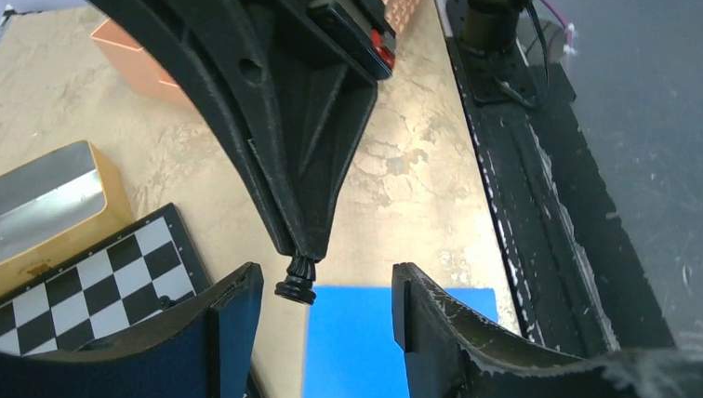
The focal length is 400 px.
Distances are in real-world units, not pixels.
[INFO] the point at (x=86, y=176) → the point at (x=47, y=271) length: 12.9 cm
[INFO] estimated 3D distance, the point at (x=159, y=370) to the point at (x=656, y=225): 43.1 cm
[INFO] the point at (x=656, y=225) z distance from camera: 36.3 cm
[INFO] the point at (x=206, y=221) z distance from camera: 43.0 cm
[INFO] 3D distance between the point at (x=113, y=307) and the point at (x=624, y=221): 48.5 cm
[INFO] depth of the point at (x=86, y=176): 47.9 cm
